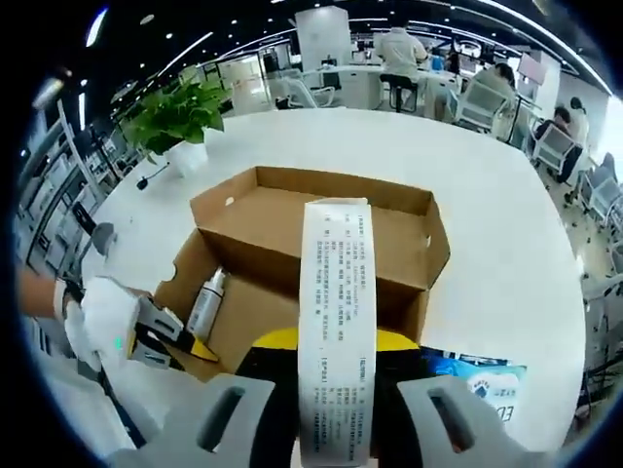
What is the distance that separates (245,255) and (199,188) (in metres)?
0.394

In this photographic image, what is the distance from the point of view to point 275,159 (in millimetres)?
513

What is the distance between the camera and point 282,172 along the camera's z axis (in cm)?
32.9

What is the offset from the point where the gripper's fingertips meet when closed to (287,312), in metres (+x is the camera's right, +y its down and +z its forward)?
(-0.061, 0.042, 0.127)

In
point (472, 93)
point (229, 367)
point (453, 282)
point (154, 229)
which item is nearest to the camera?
point (229, 367)

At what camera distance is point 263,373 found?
6.3cm

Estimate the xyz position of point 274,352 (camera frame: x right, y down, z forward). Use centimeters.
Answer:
(-2.2, 4.8, 7.6)

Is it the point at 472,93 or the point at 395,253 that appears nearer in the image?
the point at 395,253

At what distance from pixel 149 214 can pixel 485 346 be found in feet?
2.816

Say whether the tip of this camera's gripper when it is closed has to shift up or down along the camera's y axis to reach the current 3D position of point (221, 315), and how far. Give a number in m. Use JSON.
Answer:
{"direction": "down", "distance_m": 0.057}

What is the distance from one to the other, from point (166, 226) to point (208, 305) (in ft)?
1.058

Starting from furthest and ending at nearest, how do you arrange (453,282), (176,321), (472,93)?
(472,93) > (453,282) > (176,321)

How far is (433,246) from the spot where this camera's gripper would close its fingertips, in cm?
12.8

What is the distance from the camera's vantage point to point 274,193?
331mm

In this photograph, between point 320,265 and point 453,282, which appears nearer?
point 320,265

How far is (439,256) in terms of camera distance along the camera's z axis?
163 millimetres

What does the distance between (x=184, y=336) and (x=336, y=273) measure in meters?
0.228

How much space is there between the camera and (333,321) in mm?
66

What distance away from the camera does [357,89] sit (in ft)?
7.974

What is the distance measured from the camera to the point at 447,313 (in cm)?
22.5

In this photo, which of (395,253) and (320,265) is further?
(395,253)

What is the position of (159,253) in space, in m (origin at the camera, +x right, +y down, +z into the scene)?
(-0.387, 0.034, 0.361)

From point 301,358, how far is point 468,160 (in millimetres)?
602

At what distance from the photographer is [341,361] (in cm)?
6.2

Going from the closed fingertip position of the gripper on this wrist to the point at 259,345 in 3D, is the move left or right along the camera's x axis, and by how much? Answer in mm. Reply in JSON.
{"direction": "left", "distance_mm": 41}

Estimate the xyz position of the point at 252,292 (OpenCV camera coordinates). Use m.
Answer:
(-0.106, 0.078, 0.279)

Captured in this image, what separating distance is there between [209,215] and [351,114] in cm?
65.8
